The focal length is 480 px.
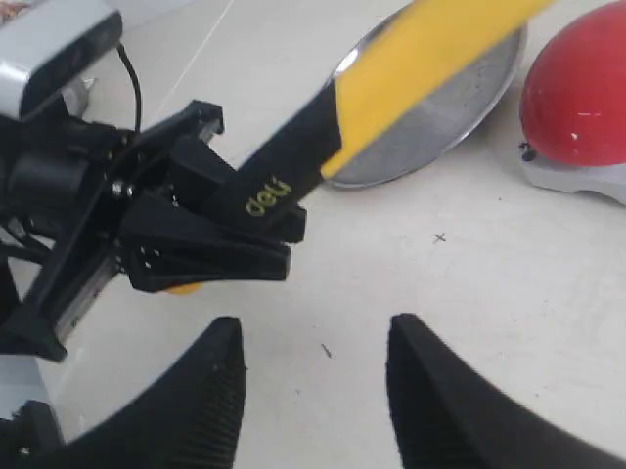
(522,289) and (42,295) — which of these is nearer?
(42,295)

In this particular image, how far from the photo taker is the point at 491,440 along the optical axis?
67mm

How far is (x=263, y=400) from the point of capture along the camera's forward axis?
13.24 inches

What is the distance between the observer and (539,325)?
24.1 cm

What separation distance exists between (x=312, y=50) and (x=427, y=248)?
1.191 feet

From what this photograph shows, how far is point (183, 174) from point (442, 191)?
0.180 metres

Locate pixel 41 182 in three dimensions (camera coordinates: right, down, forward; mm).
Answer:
(-119, -15, 215)

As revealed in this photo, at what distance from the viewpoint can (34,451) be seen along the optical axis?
48.4 cm

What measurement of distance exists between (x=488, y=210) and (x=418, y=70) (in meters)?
0.173

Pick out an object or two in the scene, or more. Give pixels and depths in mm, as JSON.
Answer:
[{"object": "plate", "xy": [460, 112], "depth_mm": 355}, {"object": "handle", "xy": [421, 54], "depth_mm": 144}]

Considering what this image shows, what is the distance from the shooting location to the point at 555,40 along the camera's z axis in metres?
0.247

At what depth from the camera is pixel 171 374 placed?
0.088 meters

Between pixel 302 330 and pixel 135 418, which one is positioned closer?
pixel 135 418

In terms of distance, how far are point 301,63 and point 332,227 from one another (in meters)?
0.283

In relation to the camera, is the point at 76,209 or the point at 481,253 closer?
the point at 76,209

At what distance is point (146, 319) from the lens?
50.8cm

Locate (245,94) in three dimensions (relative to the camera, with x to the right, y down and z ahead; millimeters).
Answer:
(-90, -163, 652)

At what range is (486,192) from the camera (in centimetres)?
30.3
